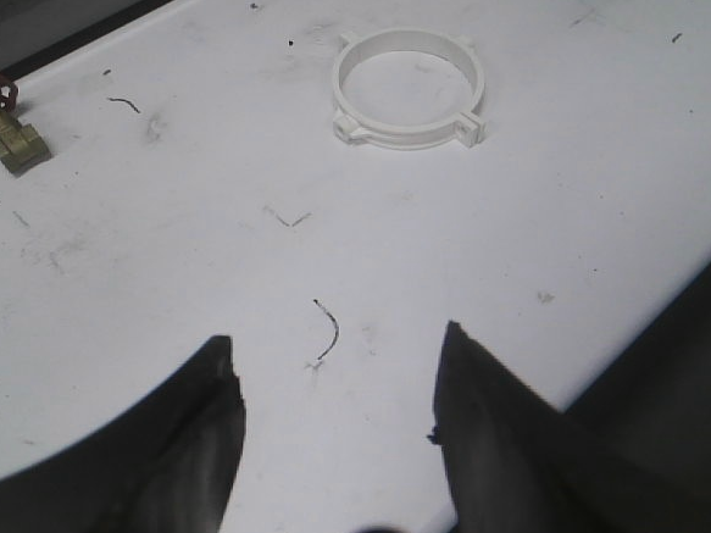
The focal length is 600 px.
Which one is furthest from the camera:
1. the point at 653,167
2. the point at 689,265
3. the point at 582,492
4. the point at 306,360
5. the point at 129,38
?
the point at 129,38

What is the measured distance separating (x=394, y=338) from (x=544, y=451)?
0.995ft

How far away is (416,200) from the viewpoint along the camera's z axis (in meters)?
0.435

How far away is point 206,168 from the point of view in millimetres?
454

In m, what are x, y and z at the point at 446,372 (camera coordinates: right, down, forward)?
(0.018, 0.021, 0.118)

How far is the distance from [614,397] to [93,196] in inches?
14.91

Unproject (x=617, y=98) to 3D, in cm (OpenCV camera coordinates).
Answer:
(20.9, -13.5, 48.0)

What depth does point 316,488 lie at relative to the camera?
337 millimetres

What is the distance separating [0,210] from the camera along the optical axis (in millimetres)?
439

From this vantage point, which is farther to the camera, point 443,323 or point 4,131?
point 4,131

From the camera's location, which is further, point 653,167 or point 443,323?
point 653,167

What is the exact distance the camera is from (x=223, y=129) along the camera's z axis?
1.555 feet

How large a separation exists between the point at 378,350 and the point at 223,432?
0.274m

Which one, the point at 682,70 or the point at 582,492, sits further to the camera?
the point at 682,70

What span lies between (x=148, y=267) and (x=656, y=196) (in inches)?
14.19

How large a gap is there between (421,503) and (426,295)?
0.126 m

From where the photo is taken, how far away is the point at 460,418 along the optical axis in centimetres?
10.8

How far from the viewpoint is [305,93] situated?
0.493m

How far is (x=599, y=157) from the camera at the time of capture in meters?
0.450

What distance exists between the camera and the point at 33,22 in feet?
1.613

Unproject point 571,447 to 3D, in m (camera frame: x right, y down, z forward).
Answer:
(0.028, 0.023, 0.080)

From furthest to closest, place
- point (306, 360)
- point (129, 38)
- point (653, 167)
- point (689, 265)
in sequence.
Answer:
point (129, 38) > point (653, 167) > point (689, 265) > point (306, 360)

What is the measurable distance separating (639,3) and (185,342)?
487 millimetres
